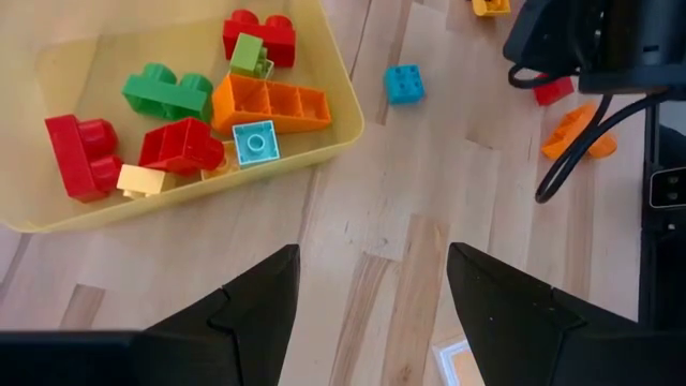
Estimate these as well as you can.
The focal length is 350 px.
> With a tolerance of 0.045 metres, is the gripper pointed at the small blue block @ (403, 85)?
No
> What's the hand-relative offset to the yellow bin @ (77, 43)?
0.253 metres to the left, 0.079 metres up and 0.240 metres forward, relative to the hand.
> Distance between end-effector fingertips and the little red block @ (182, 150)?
approx 0.207 metres
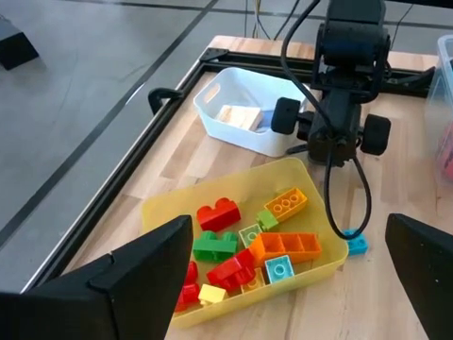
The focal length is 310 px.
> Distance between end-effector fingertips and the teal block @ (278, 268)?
approx 0.312 metres
